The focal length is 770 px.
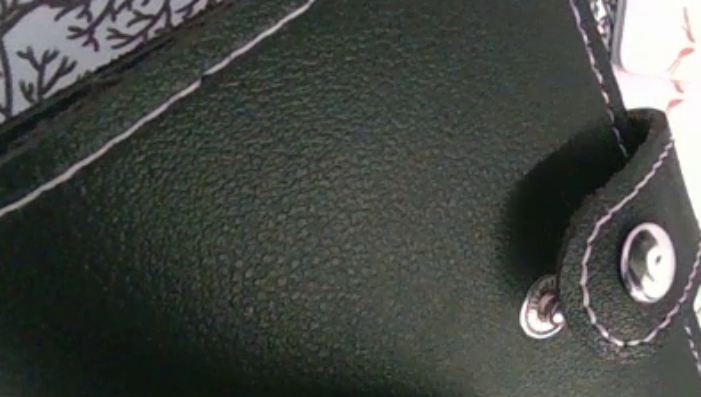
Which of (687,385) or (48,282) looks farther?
(687,385)

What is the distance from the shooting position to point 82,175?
6.6 centimetres

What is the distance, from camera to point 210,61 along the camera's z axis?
70 millimetres

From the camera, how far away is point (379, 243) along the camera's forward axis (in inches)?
3.22

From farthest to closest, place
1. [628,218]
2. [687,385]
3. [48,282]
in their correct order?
[687,385] > [628,218] > [48,282]

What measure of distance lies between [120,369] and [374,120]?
33mm

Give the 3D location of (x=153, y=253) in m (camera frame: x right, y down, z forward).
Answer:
(-0.017, 0.005, 0.070)

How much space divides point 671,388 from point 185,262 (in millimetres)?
80

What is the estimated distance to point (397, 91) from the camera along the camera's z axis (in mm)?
80

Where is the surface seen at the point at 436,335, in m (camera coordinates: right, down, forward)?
(0.010, 0.016, 0.088)

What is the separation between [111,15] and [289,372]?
0.129ft

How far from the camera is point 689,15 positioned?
122 mm

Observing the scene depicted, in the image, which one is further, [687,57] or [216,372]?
[687,57]

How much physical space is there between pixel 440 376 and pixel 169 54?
4.7 centimetres

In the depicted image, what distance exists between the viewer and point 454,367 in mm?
90

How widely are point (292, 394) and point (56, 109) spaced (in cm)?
3.6

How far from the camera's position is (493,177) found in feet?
0.288

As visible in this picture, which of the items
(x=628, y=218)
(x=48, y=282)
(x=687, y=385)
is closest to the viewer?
(x=48, y=282)

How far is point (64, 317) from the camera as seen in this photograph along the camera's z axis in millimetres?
68

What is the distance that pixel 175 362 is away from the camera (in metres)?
0.073

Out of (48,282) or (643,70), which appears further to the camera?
(643,70)

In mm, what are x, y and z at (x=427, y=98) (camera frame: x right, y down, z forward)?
(8, -11, 82)
